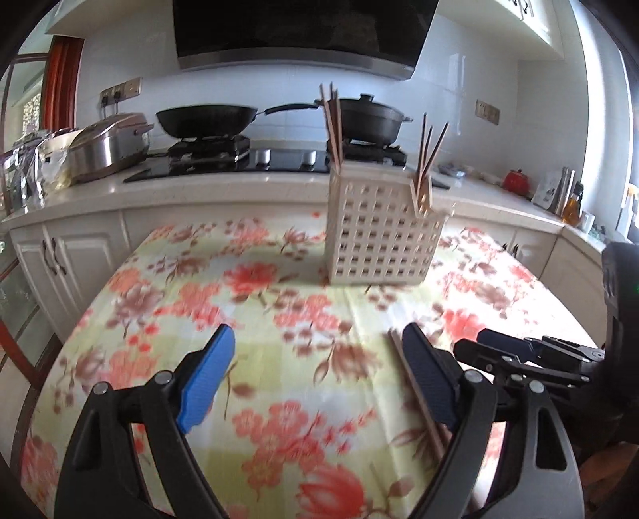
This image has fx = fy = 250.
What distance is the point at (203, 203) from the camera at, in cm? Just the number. 42.5
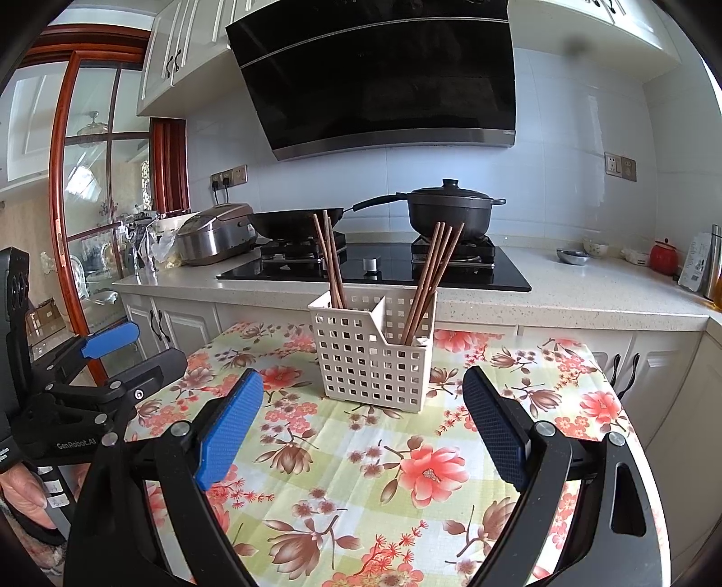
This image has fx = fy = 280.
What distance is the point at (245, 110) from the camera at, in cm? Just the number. 104.7
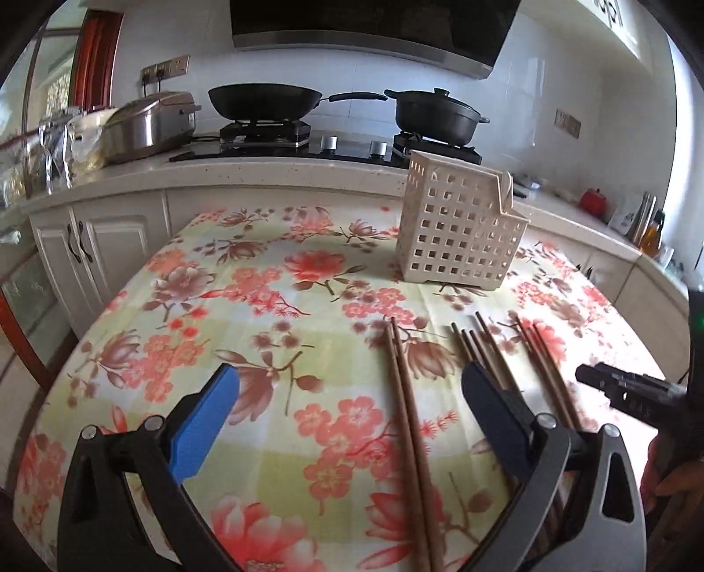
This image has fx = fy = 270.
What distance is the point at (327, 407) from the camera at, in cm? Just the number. 17.8
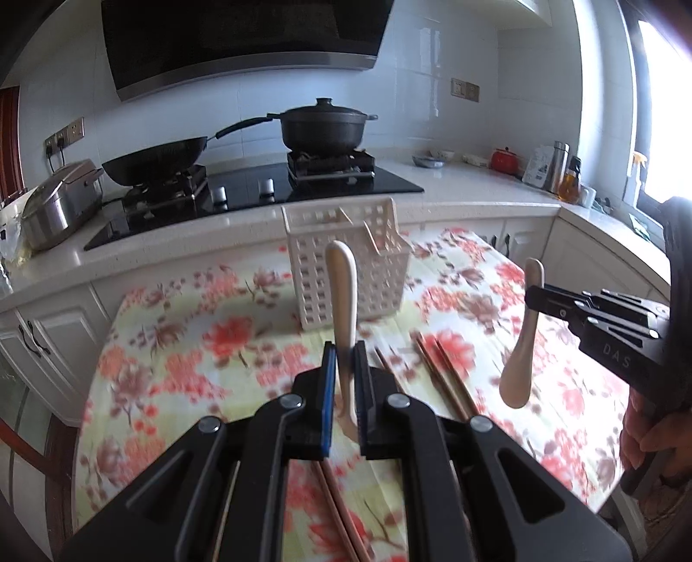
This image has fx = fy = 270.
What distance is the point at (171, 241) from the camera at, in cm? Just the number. 38.2
